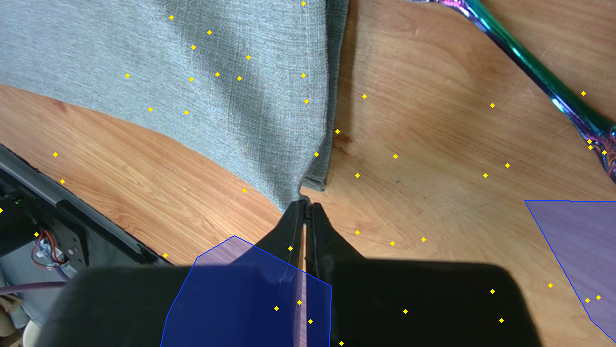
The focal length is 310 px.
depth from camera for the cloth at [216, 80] 17.5 centimeters
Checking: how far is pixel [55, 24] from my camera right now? 22.7 centimeters
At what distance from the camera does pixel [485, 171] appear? 13.5 centimeters
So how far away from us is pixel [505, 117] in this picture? 12.3 centimeters
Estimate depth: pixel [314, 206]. 13.6 centimeters
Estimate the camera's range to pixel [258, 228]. 22.2 centimeters
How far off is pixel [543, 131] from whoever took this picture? 11.9 centimeters
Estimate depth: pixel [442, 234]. 15.8 centimeters
